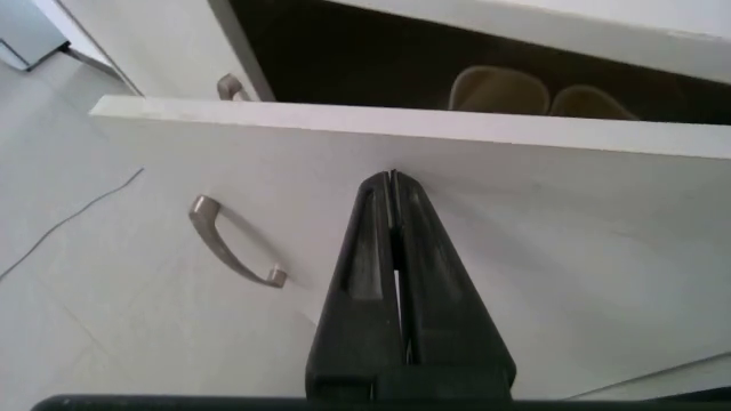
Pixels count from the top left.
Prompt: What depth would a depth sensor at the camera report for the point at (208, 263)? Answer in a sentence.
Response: Along the camera's viewing axis, the point at (208, 263) is 41.6 inches out.

